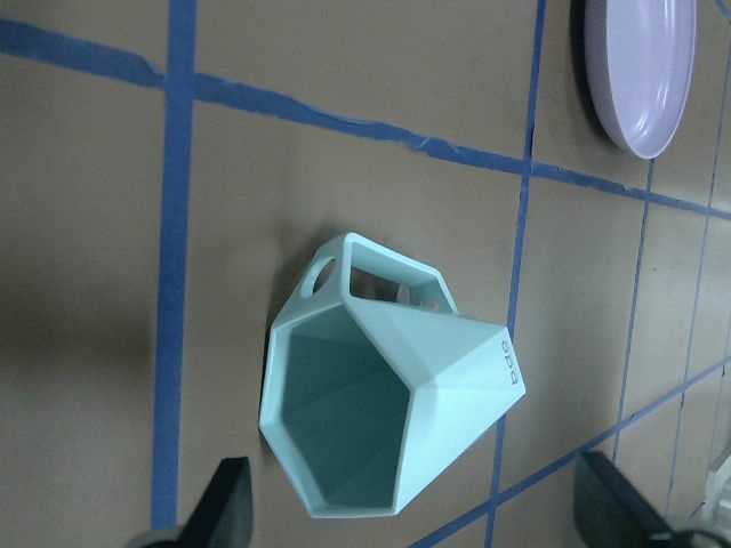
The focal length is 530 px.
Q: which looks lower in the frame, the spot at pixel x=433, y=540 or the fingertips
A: the spot at pixel x=433, y=540
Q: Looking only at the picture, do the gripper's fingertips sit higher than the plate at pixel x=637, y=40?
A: no
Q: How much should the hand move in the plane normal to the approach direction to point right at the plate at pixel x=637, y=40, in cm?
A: 21.6 cm to the right, 22.5 cm up
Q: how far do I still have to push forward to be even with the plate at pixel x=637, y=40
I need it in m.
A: 0.321 m
